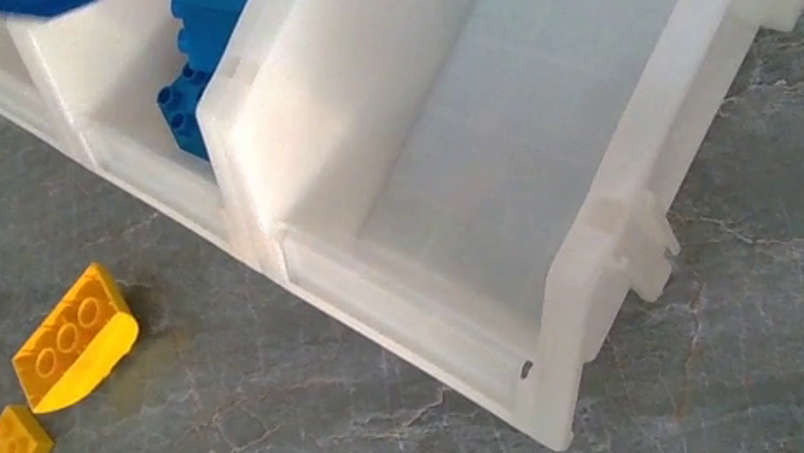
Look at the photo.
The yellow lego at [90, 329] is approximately 38 millimeters in width.
